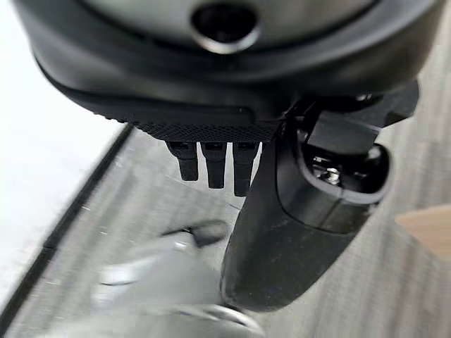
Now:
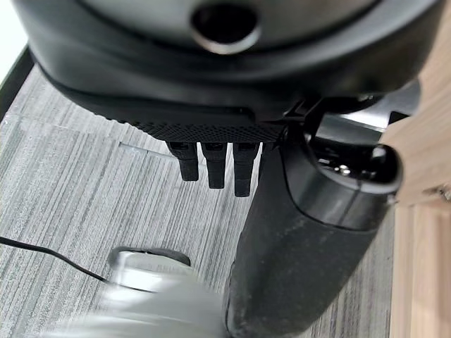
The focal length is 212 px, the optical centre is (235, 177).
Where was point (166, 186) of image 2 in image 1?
hidden
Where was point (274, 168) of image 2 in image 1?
on the gripper
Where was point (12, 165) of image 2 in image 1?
[124, 214]
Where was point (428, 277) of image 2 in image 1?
out of view
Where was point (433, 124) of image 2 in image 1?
out of view
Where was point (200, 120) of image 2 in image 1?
on the gripper
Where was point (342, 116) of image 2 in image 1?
moved
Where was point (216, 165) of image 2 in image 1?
on the gripper
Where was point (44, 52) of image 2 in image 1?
on the gripper
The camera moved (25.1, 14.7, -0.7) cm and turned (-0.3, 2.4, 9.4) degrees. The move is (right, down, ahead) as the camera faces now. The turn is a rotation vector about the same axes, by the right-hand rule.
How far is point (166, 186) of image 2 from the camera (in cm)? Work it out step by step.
In image 1: hidden, so can't triangulate
Depth ~ 49.6 cm
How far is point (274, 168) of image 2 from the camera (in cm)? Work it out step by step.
In image 1: it moves with the camera, so can't triangulate
Depth ~ 6.8 cm
